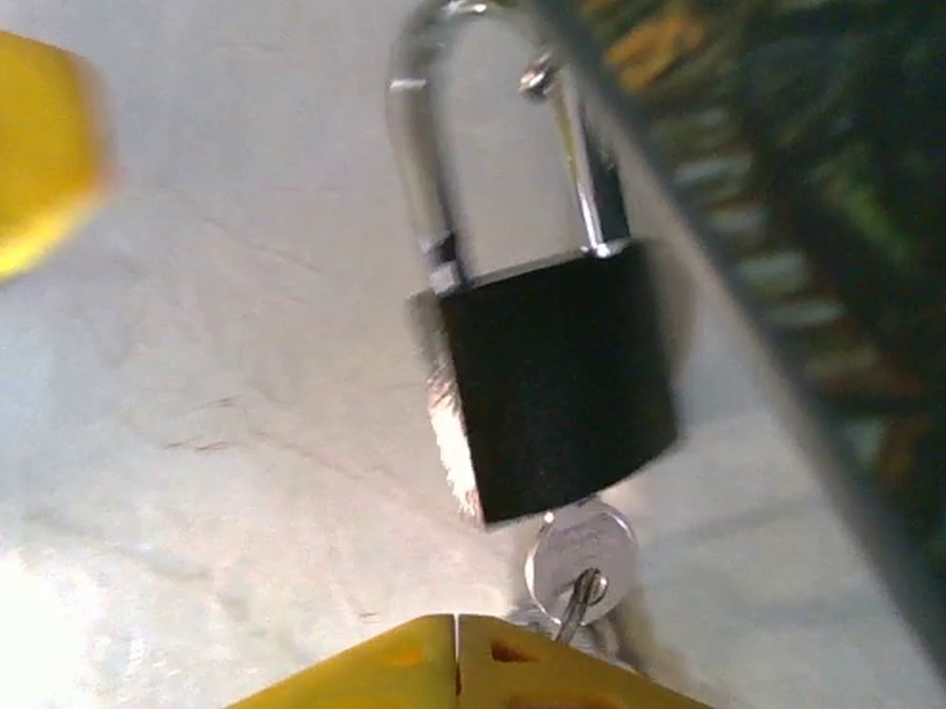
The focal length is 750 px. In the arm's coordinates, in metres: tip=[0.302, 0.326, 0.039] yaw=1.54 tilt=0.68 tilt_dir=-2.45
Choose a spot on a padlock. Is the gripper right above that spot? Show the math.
Padlock: at (552, 405)
Spot straight below the gripper: (530, 614)
Error right in the image ≈ 0.011 m
Error up in the image ≈ 0.031 m
Image right, in the arm's axes = (cos(yaw), sin(yaw)) = (cos(1.54), sin(1.54)) = (0.031, 1.000)
Image up, in the arm's axes = (-sin(yaw), cos(yaw)) = (-1.000, 0.031)
Move = error right × image right + error up × image up = 0.011 × (0.031, 1.000) + 0.031 × (-1.000, 0.031) = (-0.031, 0.012) m
New position = tip + move = (0.302, 0.326) + (-0.031, 0.012) = (0.271, 0.338) m
Length of the move = √((-0.031)² + 0.012²) = 0.033 m
Lined up (within 0.02 m)? 0.033 ≥ 0.02, so no
